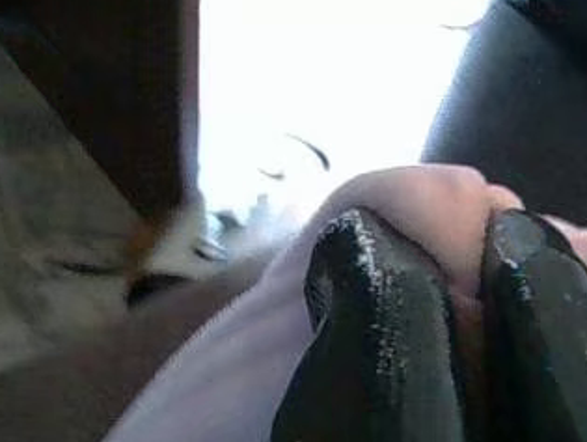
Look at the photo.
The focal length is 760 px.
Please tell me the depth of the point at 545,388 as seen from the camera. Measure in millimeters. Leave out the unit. 61
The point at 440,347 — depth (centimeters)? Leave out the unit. 6.3
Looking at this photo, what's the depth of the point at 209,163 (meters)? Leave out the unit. 1.143
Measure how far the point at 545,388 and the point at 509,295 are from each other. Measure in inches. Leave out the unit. 0.5
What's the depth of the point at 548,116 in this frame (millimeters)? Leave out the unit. 450
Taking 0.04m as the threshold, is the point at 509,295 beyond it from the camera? Yes.
